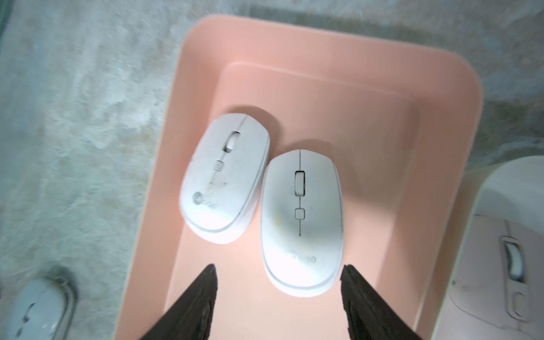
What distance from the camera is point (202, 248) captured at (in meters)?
0.178

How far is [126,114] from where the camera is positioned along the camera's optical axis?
198 millimetres

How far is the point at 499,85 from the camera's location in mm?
134

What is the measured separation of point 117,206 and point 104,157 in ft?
0.168

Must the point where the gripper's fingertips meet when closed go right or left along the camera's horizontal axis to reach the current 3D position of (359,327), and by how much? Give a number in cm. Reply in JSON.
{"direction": "right", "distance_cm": 3.4}

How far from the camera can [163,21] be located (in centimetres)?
19.1

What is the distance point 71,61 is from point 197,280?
0.283m

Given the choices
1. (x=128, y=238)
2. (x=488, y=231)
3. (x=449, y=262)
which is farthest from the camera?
(x=128, y=238)

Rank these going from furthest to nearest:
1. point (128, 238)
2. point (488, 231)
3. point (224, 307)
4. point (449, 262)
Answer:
point (128, 238) → point (224, 307) → point (488, 231) → point (449, 262)

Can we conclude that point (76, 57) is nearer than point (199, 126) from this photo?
No

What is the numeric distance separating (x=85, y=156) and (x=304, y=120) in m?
0.238

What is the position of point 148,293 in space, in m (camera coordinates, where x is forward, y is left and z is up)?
(0.164, 0.109, -0.100)

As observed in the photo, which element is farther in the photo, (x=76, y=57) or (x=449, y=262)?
(x=76, y=57)

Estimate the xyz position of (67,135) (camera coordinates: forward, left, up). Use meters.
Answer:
(0.213, 0.233, 0.034)

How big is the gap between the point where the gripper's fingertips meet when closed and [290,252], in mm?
34

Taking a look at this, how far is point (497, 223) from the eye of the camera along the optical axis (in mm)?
130

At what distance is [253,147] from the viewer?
145 mm

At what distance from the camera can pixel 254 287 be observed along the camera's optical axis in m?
0.167

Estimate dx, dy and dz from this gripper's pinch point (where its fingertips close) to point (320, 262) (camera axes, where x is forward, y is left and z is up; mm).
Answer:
(29, -28, -7)

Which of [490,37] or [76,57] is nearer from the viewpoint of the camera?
[490,37]

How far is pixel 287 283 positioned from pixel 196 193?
0.289ft

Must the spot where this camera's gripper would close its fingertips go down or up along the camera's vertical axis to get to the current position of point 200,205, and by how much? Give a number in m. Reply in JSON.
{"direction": "up", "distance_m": 0.025}

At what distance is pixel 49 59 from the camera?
0.221 metres

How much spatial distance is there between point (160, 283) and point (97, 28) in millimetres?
258

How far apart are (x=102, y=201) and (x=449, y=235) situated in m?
0.297

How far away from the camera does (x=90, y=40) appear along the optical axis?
20.9 cm

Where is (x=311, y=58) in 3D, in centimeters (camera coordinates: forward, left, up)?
(14.2, -2.6, 7.6)
